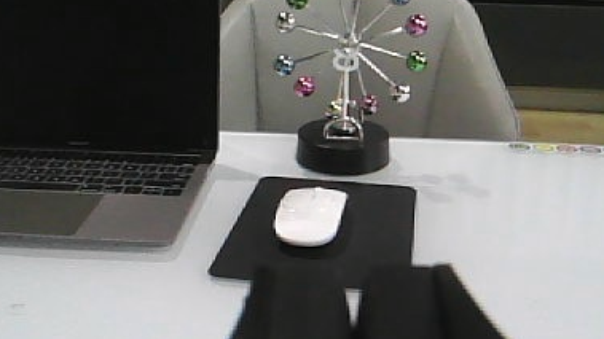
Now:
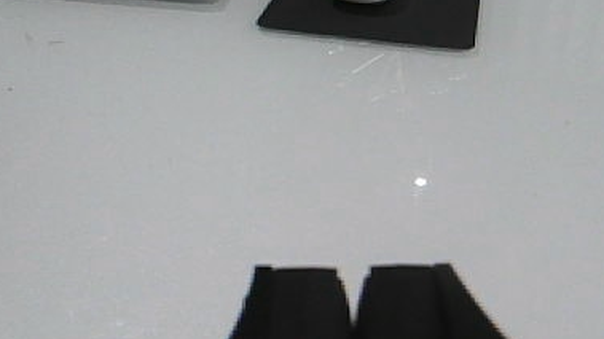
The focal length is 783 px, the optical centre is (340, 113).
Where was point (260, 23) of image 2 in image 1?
[212, 271]
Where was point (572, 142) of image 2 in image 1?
out of view
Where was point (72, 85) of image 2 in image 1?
out of view
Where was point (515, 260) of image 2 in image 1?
out of view
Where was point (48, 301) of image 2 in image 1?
out of view
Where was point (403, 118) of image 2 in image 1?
out of view
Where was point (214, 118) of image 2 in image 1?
out of view
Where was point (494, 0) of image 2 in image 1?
[427, 236]
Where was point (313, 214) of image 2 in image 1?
out of view
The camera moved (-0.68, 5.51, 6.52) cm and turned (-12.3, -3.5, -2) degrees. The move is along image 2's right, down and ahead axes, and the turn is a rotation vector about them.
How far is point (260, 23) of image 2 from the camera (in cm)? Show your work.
In image 1: (212, 271)
Lens distortion: small
Corrected for the turn = (212, 271) rotated by (12.3, 3.5, 2) degrees = (260, 97)
Shift in y = 97 - 23 = 74 px
Pixels from centre = 97 - 113 = -16 px
Depth = (focal length * move down - pixels from centre * move ahead) / shift = (783 * 5.51 - (-16) * 6.52) / 74 = (4314.33 - (-104.32)) / 74 = 4418.65 / 74 = 59.7 cm
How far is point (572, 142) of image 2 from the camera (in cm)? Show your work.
In image 1: out of view, so can't triangulate
Depth ~ 46.7 cm
